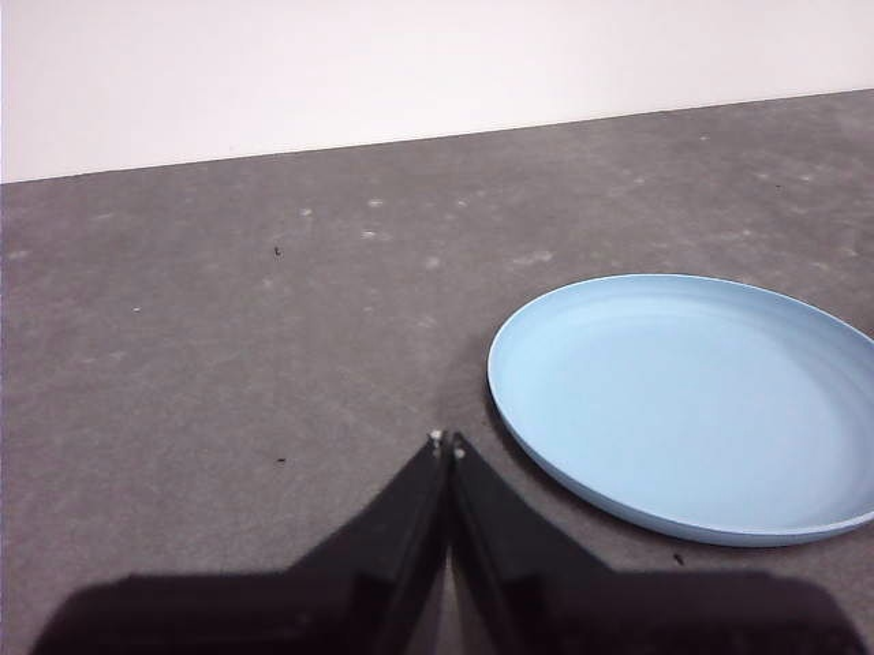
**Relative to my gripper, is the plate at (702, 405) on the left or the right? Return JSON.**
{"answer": "right"}

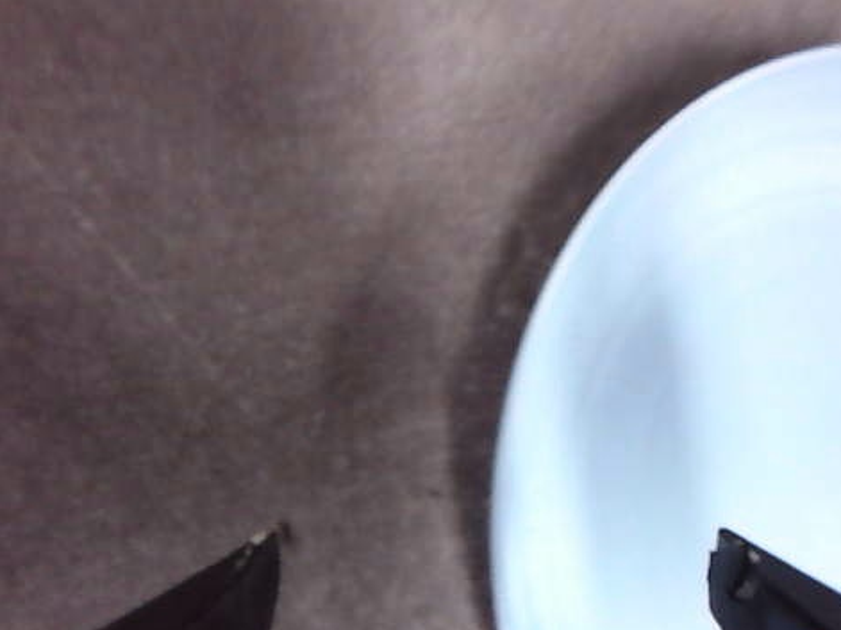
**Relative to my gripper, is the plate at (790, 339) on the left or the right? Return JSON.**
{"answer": "right"}

